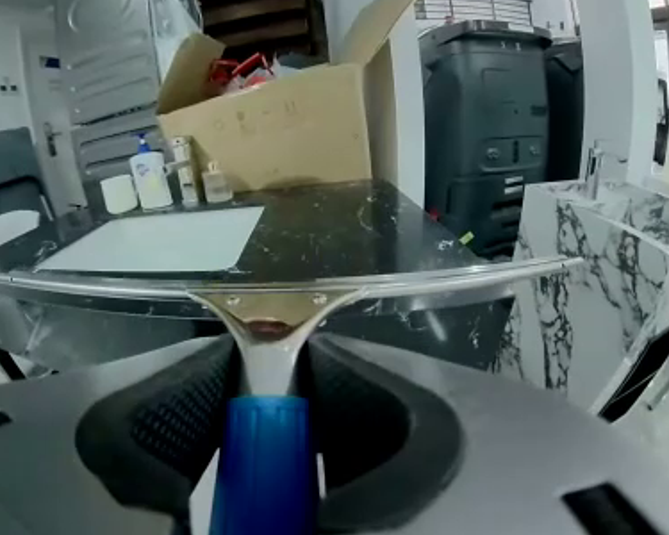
Give me the depth of the point at 462,188. Tell me briefly.
I'd say 1.054 m.
what is distance of the point at 330,36 to the camera
Tell me briefly.
Close to 1.725 m.
I need to know which of the point at 293,152 and the point at 336,230 is farther from the camera. Tell me briefly.
My answer is the point at 293,152.
Is the point at 84,125 located more distant from the camera compared to the point at 216,263? (Y/N)
Y
If I'm looking through this camera, how far away is the point at 425,52? Tell me briefly.
Around 0.879 m.
Please estimate how far the point at 330,36 lies from the point at 293,152. Tell me briefly.
My estimate is 1.936 m.
